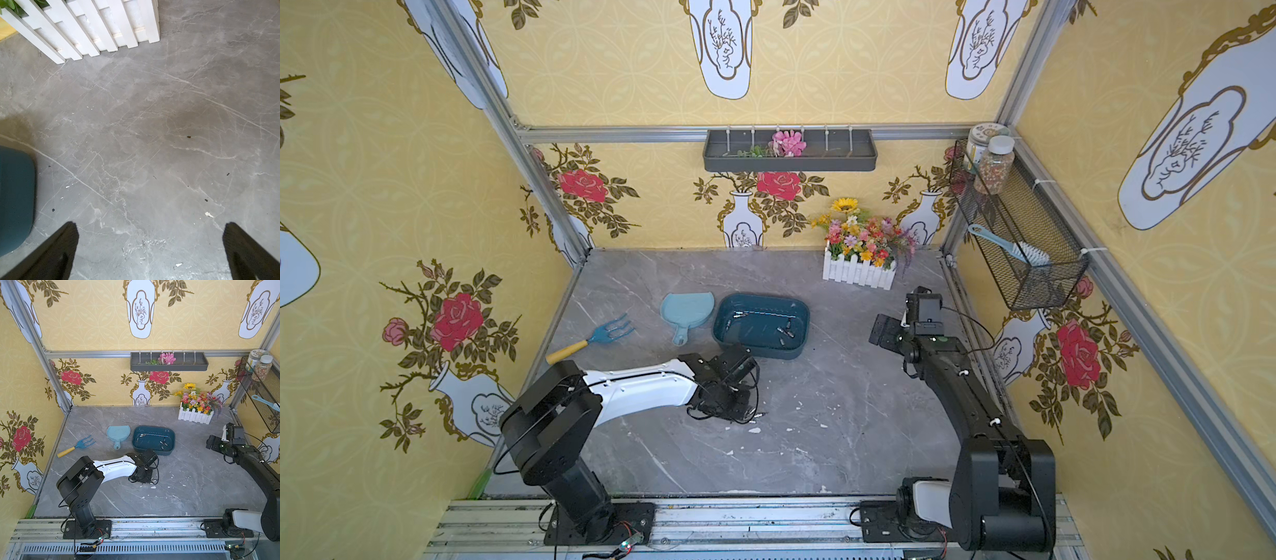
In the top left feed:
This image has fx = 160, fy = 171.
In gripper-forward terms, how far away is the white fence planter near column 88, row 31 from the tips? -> Around 23.2 centimetres forward.
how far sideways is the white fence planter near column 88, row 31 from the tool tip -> 9.6 centimetres to the left.
